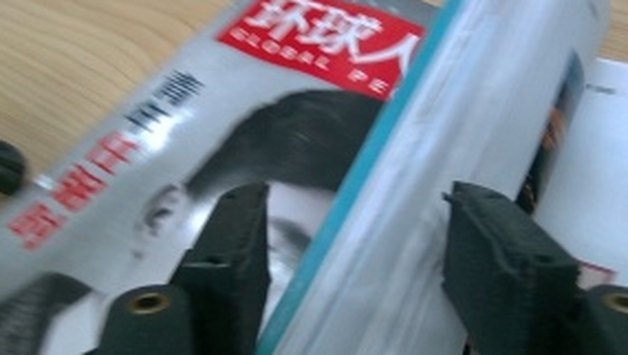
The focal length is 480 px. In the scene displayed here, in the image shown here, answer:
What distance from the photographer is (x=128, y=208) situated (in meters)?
0.18

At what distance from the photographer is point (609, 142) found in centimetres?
16.5

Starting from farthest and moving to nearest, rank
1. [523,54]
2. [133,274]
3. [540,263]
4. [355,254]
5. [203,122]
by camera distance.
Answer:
[203,122], [133,274], [523,54], [355,254], [540,263]

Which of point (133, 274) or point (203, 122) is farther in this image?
point (203, 122)

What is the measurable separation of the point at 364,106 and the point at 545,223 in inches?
3.02

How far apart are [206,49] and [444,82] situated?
0.441 ft

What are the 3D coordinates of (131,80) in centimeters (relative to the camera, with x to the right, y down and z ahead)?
(-8.8, -4.6, 23.1)

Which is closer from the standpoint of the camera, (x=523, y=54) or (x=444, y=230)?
(x=444, y=230)

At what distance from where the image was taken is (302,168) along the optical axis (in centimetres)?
17.3

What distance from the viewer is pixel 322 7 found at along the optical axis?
227 millimetres

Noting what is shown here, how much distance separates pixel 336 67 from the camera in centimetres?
20.2

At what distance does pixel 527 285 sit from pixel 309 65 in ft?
0.51

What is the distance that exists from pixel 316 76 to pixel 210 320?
0.14 metres

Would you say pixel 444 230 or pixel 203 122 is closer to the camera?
pixel 444 230

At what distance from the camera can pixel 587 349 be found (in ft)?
0.20

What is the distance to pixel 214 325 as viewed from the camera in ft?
0.24

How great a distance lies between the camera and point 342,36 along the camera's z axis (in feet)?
0.70

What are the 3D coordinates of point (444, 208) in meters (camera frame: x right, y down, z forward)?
(0.029, 0.007, 0.105)

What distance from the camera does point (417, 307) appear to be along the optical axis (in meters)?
0.09

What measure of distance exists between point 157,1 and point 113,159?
12.0cm

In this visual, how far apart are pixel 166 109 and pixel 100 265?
72mm

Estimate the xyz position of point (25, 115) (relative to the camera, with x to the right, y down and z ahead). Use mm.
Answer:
(-138, -29, 230)

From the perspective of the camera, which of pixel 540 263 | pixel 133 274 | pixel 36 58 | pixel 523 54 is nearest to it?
pixel 540 263
